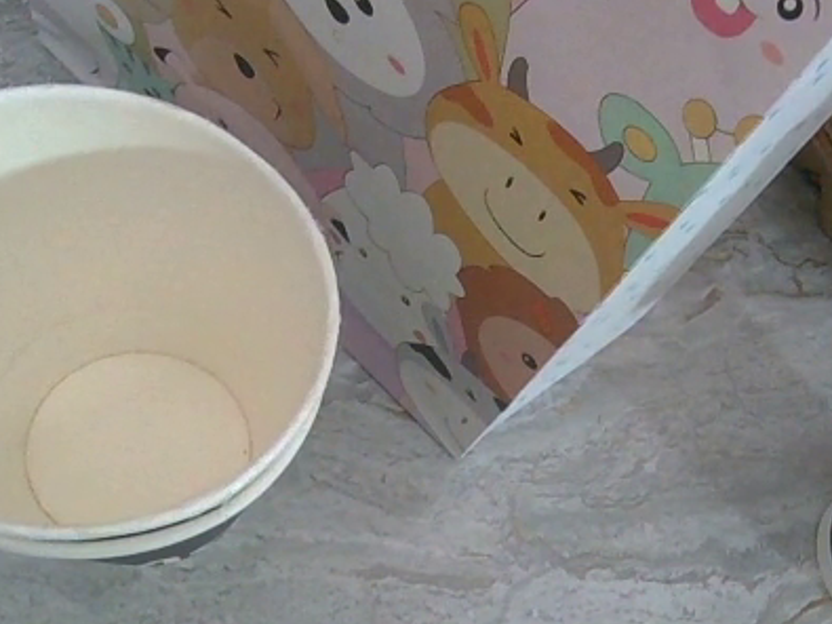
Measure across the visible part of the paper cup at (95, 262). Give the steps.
Physical size ≈ 8.9 cm
Edge pixels: (95, 89), (95, 557)
Size in the image = 557 - 89 = 468 px
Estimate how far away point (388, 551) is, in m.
0.278
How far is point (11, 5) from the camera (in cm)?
29.0
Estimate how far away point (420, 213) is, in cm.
21.0
